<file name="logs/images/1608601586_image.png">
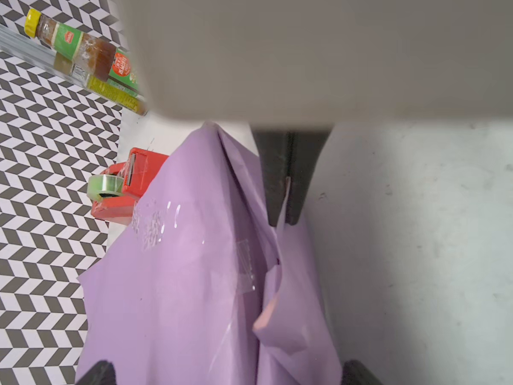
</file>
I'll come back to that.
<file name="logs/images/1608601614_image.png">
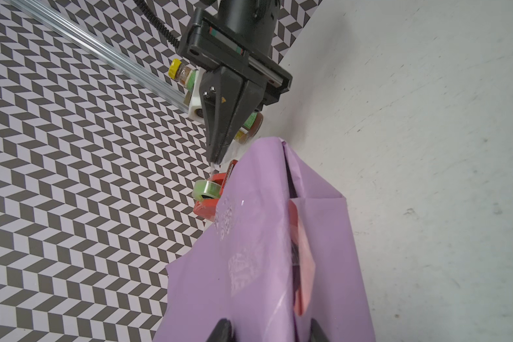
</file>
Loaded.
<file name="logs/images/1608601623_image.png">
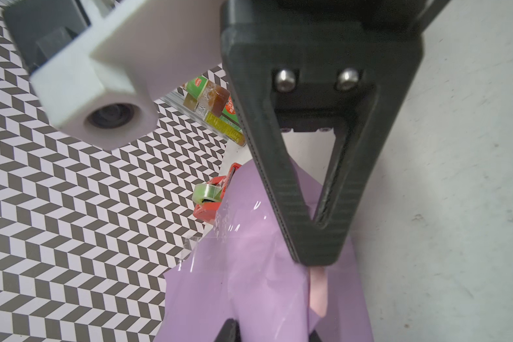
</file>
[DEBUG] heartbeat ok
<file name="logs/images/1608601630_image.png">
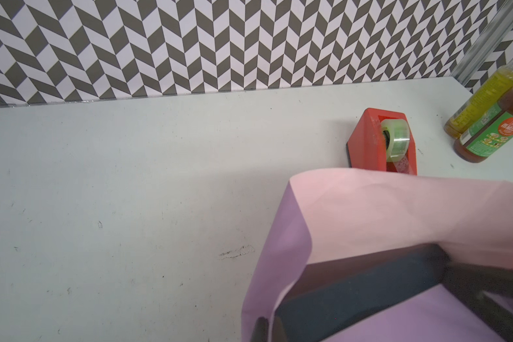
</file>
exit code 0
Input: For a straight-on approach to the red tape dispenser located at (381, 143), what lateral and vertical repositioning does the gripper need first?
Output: The lateral and vertical move bringing the gripper in line with the red tape dispenser located at (381, 143) is 0.153m to the right and 0.024m up.
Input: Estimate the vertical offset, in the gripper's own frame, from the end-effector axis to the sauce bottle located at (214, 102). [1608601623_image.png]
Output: In the end effector frame, the vertical misalignment between the approach axis and the sauce bottle located at (214, 102) is 0.056m up.
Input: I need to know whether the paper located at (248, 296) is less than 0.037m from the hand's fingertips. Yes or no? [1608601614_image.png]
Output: yes
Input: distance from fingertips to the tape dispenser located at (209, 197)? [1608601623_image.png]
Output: From the end effector fingertips to the tape dispenser located at (209, 197) it is 0.246m.
